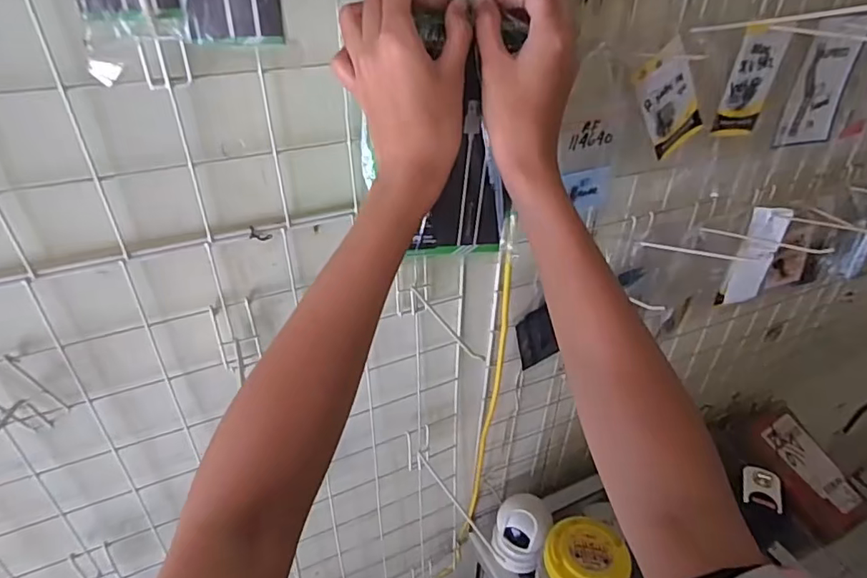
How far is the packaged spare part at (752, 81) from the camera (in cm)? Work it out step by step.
Opposite edges: (772, 26), (731, 136)
Real size ≈ 12.8 cm
Size in pixels = √((772 - 731)² + (136 - 26)²) = 117 px
Focal length ≈ 540 px
Depth = focal length × real size / size in pixels = 540 × 12.8 / 117 = 59.1 cm
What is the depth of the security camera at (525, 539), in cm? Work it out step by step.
Opposite edges: (533, 494), (506, 570)
Real size ≈ 10.9 cm
Size in pixels = √((533 - 506)² + (570 - 494)²) = 81 px
Depth = focal length × real size / size in pixels = 540 × 10.9 / 81 = 72.7 cm
